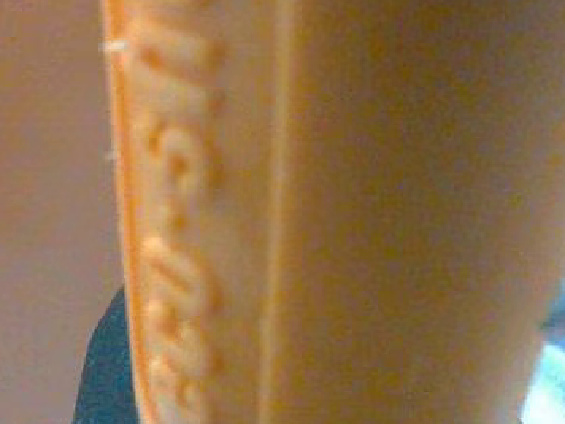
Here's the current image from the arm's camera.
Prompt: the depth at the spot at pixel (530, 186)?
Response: Estimated at 56 mm.

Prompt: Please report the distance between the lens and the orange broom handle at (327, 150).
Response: 53 mm from the camera.

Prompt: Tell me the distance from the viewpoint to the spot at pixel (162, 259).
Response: About 64 mm from the camera.

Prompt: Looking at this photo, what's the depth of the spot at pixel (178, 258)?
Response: I'd estimate 63 mm.

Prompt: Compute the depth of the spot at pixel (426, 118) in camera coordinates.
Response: Its depth is about 51 mm.

